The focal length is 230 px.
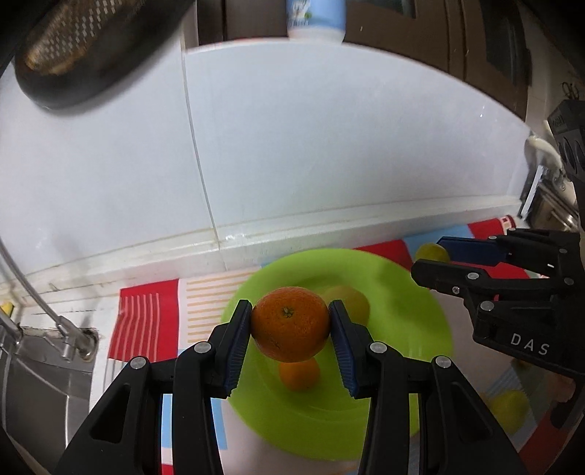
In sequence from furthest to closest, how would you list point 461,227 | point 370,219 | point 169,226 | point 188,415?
1. point 461,227
2. point 370,219
3. point 169,226
4. point 188,415

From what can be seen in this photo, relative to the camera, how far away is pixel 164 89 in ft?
0.432

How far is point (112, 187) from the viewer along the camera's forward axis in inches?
6.72

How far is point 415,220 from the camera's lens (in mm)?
277

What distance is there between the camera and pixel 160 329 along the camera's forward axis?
0.655 ft

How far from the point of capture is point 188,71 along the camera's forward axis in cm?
12.8

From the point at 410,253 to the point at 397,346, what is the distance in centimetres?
13.6

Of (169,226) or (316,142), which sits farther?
(169,226)

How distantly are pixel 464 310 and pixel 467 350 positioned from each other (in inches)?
2.21

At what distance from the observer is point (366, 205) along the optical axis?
263 mm

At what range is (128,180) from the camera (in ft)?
0.570

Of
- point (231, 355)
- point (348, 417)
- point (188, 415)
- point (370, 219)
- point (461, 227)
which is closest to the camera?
point (188, 415)

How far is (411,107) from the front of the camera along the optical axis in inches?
7.31

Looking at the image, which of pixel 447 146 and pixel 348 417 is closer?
pixel 348 417

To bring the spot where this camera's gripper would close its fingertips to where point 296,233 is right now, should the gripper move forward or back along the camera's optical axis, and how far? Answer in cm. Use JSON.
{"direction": "forward", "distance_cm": 12.2}

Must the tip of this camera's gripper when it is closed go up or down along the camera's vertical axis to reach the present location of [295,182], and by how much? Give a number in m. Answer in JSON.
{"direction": "up", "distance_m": 0.102}

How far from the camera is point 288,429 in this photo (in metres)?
0.124

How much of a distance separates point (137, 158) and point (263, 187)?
0.132 m

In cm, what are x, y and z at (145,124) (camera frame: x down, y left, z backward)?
(-11.0, 12.8, -14.6)

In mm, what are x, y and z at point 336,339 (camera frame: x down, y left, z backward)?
(41, -21, -94)

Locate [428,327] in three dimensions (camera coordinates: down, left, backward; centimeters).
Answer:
(7.7, -13.5, -17.9)

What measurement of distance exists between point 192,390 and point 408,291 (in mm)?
224

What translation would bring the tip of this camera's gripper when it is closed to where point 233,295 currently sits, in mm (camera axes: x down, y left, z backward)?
(16, 61, -101)

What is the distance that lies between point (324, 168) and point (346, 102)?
7.4 cm

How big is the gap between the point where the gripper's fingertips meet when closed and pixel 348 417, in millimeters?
106

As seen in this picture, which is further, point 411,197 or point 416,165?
point 411,197
